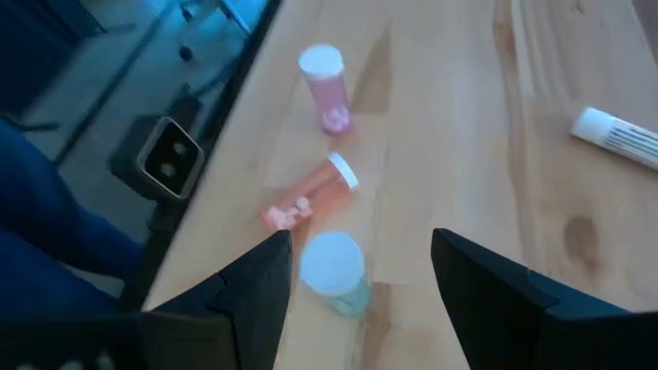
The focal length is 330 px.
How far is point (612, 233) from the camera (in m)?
0.178
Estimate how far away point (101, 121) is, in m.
1.616
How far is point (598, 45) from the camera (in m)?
0.249
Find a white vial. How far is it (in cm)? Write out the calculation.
Location: (617, 135)
Opposite edges: (612, 151), (625, 122)
Apparent size = sqrt((625 - 612)**2 + (151 - 122)**2) = 32 px
Actual size ~ 1.8 cm
Depth = focal length * actual size / apparent size = 330 * 1.8 / 32 = 18.6 cm
